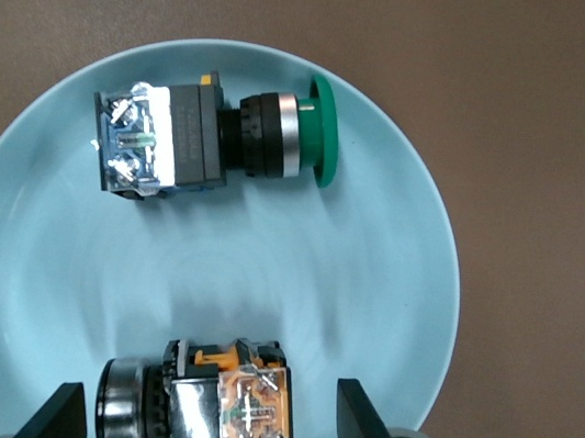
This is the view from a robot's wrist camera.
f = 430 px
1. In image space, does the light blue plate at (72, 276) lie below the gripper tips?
No
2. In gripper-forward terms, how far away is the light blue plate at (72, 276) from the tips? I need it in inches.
Approximately 0.3 inches
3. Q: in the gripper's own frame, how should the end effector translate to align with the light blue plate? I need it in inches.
2.2 inches to the left and 1.7 inches up
